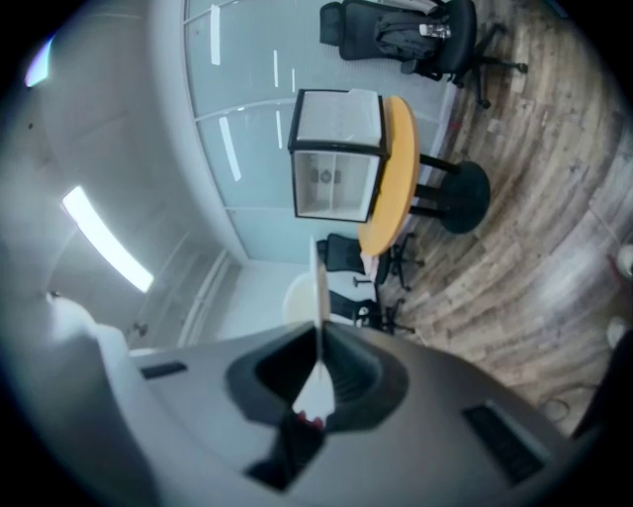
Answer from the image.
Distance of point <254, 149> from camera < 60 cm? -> no
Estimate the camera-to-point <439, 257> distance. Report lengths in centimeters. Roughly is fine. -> 107
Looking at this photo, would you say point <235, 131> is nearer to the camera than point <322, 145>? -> no
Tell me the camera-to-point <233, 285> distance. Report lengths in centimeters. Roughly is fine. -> 241
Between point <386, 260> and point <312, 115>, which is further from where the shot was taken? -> point <386, 260>
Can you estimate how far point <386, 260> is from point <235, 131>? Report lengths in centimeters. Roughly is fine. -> 194
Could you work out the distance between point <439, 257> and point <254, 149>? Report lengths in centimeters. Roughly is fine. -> 195
